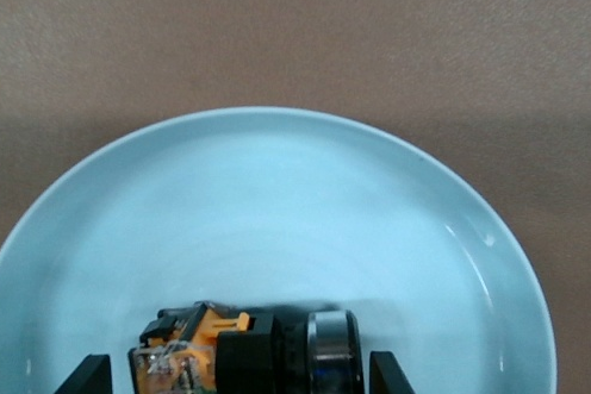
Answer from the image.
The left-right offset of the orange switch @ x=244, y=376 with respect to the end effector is 0.3 centimetres right.
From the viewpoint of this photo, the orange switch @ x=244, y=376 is 13.2 centimetres away.
